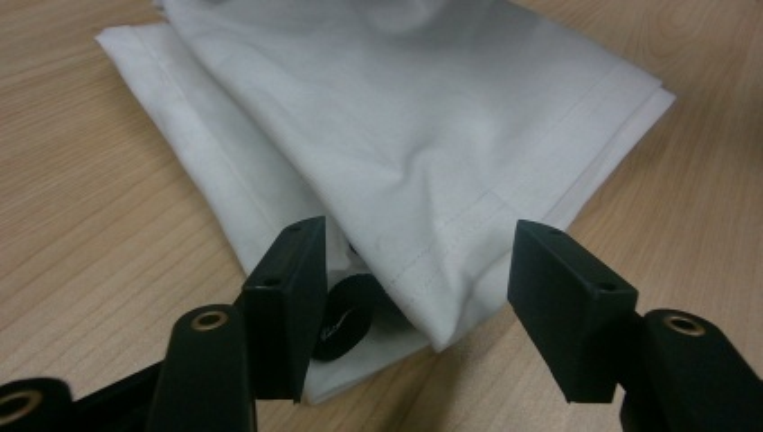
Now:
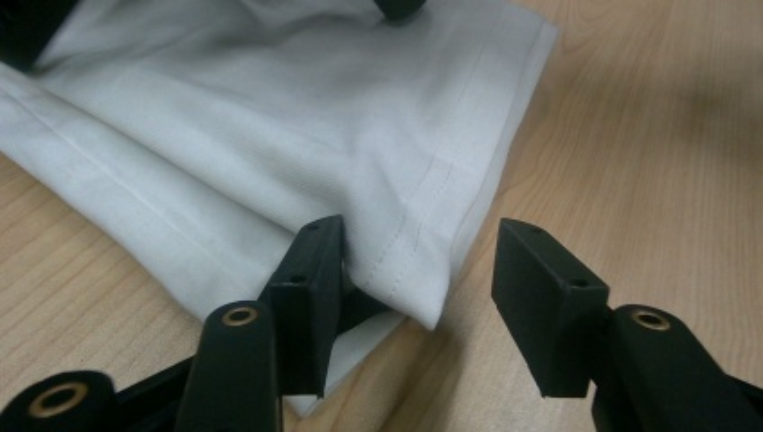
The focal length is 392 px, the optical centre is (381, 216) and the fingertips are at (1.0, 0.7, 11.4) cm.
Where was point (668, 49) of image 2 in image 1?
[744, 90]
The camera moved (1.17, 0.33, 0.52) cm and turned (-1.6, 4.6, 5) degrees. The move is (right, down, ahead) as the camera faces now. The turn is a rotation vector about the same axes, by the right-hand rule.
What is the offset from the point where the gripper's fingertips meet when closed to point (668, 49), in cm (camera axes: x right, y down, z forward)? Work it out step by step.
Match in image 1: (744, 90)
Lens distortion: small
With the camera's turn undone = (744, 90) rotated by (1.6, -4.6, -5) degrees = (681, 58)
Shift in x = 681 - 668 = 13 px
Pixels from centre = 681 - 381 = 300 px
Depth = (focal length * move right - pixels from centre * move ahead) / shift = (392 * 1.17 - 300 * 0.52) / 13 = (458.64 - 156) / 13 = 302.64 / 13 = 23.3 cm
Right of the camera ~ 17.3 cm
Down from the camera ~ -10.1 cm
From the fingertips = (right, down, depth) - fingertips = (17.3, -10.1, 23.3) - (1.0, 0.7, 11.4) = (16.3, -10.8, 11.9) cm
Between the fingers? no
